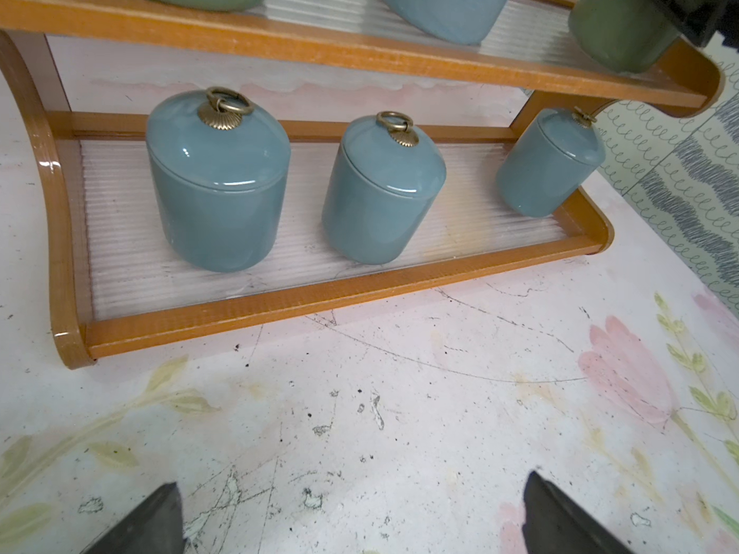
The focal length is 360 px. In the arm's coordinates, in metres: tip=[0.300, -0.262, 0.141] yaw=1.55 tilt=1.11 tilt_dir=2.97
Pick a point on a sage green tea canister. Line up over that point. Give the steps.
Sage green tea canister: pixel (217, 144)
Going straight down, the gripper lands at: (289, 538)
Gap right in the image ≈ -0.069 m
Gap up in the image ≈ 0.153 m
Image right, in the arm's axes = (cos(yaw), sin(yaw)) = (cos(1.55), sin(1.55)) = (0.021, 1.000)
Image up, in the arm's axes = (-sin(yaw), cos(yaw)) = (-1.000, 0.021)
Move = gap right * image right + gap up * image up = -0.069 * (0.021, 1.000) + 0.153 * (-1.000, 0.021) = (-0.154, -0.066) m
Target = tip + move = (0.300, -0.262) + (-0.154, -0.066) = (0.146, -0.328) m
Length of the move = sqrt((-0.154)^2 + (-0.066)^2) = 0.168 m
Lined up before the move (within 0.02 m)? 0.168 >= 0.02, so no
